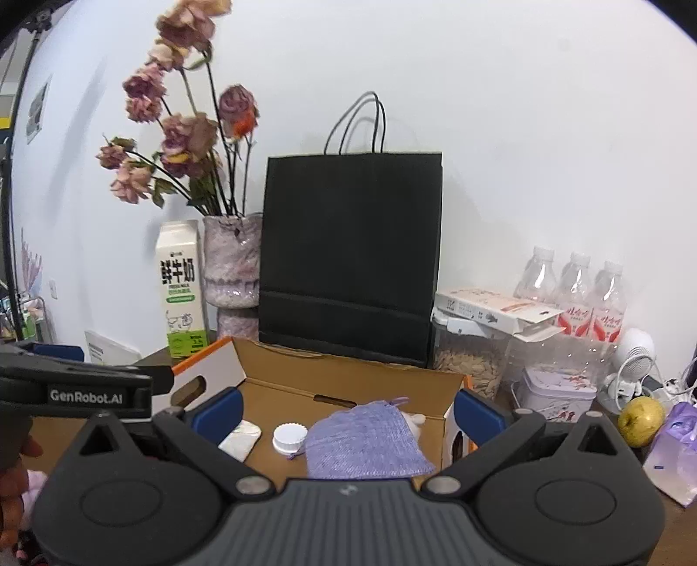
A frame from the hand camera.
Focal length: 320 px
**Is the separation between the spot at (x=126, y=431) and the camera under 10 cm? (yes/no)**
yes

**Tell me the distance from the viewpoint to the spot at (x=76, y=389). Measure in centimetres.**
11 cm

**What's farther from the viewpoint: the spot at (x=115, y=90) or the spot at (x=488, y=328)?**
the spot at (x=115, y=90)

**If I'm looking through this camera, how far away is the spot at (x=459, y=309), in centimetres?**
40 cm

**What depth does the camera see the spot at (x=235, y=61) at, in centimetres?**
50 cm

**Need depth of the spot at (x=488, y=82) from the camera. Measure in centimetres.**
38 cm

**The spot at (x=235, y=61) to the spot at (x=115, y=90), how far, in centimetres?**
55 cm

